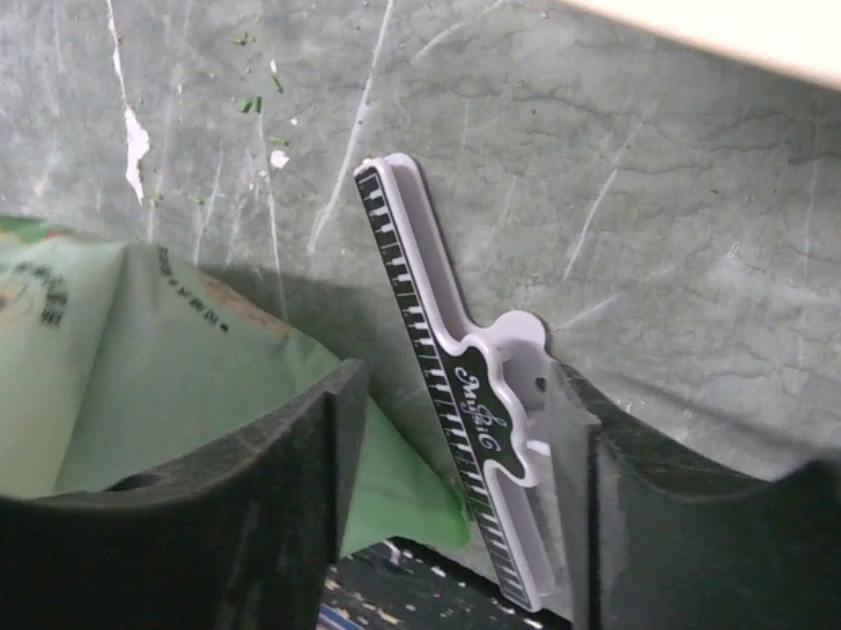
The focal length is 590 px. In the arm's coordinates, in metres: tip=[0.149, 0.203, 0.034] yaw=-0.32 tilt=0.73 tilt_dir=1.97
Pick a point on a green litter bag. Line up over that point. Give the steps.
Green litter bag: pixel (88, 358)
Spot straight below the gripper: (492, 351)
Error right in the image ≈ -0.080 m
Error up in the image ≈ 0.006 m
Image right, in the arm's axes = (cos(yaw), sin(yaw)) = (cos(-0.32), sin(-0.32)) = (0.949, -0.315)
Image up, in the arm's axes = (-sin(yaw), cos(yaw)) = (0.315, 0.949)
Move = error right · image right + error up · image up = -0.080 · (0.949, -0.315) + 0.006 · (0.315, 0.949) = (-0.074, 0.031) m
New position = tip + move = (0.149, 0.203) + (-0.074, 0.031) = (0.075, 0.234) m
Length of the move = √((-0.074)² + 0.031²) = 0.080 m
Lined up to begin with (within 0.02 m)? 0.080 ≥ 0.02, so no
